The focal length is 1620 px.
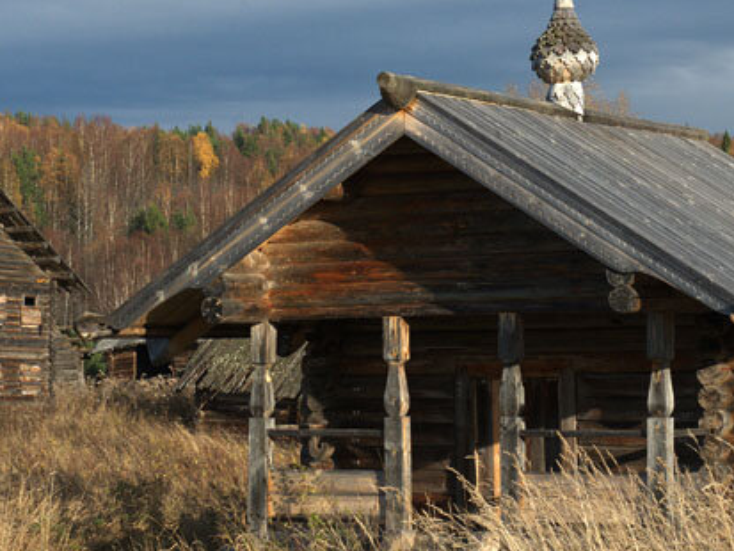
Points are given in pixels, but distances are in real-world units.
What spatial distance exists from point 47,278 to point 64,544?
103 feet

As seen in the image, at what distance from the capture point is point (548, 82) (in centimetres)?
1883

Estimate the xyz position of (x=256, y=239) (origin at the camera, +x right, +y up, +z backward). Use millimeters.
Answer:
(-933, 308, -13642)

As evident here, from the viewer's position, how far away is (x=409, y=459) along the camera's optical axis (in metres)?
13.9

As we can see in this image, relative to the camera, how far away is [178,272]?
13.9 m

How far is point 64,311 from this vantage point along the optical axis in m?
66.3

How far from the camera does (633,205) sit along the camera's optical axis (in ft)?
43.3

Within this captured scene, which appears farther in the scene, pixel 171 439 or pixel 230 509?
pixel 171 439

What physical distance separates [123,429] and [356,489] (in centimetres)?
1550

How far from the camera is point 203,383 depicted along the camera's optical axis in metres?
33.8

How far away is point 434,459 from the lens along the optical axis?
52.7 ft

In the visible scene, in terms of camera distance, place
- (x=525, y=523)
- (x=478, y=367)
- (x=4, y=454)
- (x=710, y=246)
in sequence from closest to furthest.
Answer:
(x=525, y=523) < (x=710, y=246) < (x=478, y=367) < (x=4, y=454)

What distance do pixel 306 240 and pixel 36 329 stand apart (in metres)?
30.9

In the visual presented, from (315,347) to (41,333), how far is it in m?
28.6

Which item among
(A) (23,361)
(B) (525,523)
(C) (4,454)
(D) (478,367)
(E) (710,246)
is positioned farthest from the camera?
(A) (23,361)

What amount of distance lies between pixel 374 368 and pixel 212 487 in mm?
2859

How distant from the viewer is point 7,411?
3678 centimetres

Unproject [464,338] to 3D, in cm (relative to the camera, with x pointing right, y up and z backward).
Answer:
(94, -61, -1583)

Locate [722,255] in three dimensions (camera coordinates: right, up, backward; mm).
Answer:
(2711, 156, -12667)

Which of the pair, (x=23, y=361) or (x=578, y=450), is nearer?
(x=578, y=450)

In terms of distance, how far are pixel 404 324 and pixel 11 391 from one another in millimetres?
30645

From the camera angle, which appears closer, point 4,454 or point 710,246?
point 710,246

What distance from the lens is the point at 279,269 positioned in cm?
1402
